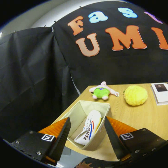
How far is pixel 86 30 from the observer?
0.73 meters

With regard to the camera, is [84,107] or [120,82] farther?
[120,82]

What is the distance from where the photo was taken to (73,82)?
51.13 inches

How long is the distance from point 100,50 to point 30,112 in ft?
3.79

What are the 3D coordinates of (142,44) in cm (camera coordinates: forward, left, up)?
(47.3, -56.0, 45.0)

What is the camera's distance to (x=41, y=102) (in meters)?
0.80

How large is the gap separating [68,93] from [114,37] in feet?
3.46

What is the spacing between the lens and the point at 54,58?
39.14 inches

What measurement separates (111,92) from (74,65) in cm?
73.6

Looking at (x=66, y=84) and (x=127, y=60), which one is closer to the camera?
(x=127, y=60)

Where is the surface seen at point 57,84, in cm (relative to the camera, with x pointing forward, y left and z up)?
(104.7, 37.4, -0.7)

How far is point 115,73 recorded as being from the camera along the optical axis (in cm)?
82.9

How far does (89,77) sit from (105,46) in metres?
0.53

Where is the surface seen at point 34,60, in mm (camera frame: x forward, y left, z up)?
(766, 616, 332)

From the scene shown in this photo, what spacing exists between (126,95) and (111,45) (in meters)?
0.60

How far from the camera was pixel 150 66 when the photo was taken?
543mm

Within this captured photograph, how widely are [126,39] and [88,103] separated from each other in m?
0.76

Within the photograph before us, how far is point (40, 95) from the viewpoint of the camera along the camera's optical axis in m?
0.81

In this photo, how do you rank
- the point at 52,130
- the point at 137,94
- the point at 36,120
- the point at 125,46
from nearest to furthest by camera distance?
1. the point at 52,130
2. the point at 137,94
3. the point at 125,46
4. the point at 36,120

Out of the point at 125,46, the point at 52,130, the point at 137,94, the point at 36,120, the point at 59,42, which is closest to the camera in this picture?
the point at 52,130

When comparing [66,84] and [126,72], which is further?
[66,84]

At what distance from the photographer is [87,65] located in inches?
39.43
